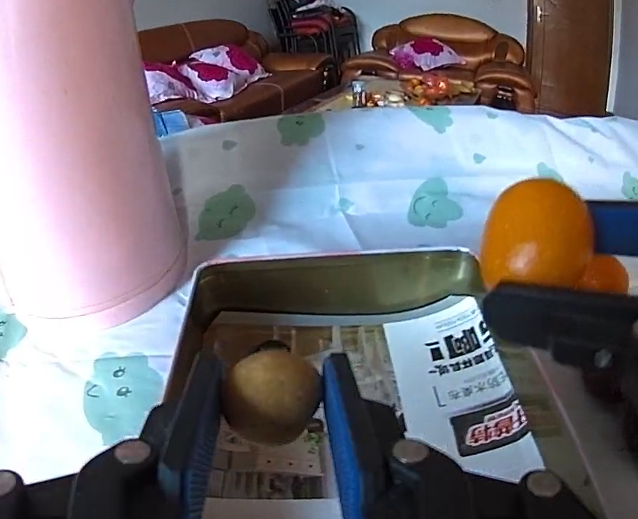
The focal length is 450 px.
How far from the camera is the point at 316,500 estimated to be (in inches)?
6.30

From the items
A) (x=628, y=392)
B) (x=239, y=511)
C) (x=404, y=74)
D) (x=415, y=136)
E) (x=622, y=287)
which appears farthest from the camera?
(x=404, y=74)

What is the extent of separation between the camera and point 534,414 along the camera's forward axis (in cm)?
16.6

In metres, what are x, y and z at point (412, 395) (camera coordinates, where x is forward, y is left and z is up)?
(0.206, -0.046, -0.065)

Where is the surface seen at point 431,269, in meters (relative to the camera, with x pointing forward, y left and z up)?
(0.237, -0.061, -0.005)

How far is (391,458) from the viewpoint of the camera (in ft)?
0.256

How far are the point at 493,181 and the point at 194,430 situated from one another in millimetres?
385

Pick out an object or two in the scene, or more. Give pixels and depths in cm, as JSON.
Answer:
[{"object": "small brownish fruit", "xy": [272, 396], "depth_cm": 10.5}, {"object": "leaflets", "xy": [468, 376], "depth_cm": 21.0}]

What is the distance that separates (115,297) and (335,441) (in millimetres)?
202

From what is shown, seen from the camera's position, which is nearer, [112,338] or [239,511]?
[239,511]

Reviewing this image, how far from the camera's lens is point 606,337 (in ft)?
0.280

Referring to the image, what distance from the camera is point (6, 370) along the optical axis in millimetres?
212

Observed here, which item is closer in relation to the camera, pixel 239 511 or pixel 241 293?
pixel 239 511

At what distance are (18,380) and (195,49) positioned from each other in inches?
120.82

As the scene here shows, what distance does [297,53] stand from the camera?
3.448 m

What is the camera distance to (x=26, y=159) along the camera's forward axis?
193mm

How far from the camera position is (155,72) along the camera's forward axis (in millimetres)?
2156

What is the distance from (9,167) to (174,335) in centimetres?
13.5
